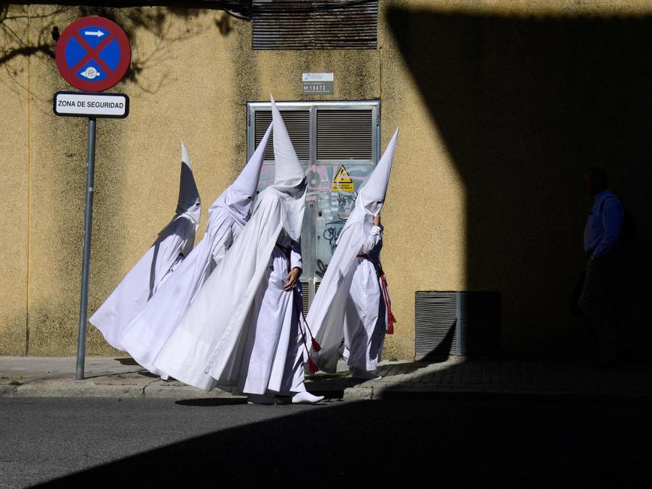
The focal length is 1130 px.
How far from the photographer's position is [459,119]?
11868mm

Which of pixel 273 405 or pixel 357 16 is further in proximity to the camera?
pixel 357 16

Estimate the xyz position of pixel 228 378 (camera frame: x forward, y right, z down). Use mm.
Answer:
(8655, -750, 1030)

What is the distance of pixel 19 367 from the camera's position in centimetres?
1109

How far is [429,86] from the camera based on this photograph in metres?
11.9

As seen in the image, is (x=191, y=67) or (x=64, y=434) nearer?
(x=64, y=434)

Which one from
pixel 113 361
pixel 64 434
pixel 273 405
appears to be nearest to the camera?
pixel 64 434

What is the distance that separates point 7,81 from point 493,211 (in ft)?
17.8

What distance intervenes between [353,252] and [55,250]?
3.80 metres

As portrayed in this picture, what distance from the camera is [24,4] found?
12.2m

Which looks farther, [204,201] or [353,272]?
[204,201]

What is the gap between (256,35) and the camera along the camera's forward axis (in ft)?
39.9

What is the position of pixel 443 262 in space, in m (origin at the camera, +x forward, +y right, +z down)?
(11.95, 1.25, 0.20)

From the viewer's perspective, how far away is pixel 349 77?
12.1 metres

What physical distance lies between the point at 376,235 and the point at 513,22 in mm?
3149

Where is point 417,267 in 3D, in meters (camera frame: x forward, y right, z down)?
(11.97, 0.98, 0.24)

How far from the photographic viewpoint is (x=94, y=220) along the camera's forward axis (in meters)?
12.3

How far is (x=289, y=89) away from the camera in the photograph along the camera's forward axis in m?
12.2

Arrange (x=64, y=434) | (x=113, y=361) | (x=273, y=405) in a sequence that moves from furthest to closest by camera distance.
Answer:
(x=113, y=361)
(x=273, y=405)
(x=64, y=434)

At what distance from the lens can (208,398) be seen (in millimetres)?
9213

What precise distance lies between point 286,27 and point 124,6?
1.78 meters

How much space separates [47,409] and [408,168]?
5043 millimetres

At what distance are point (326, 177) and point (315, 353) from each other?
8.93 feet
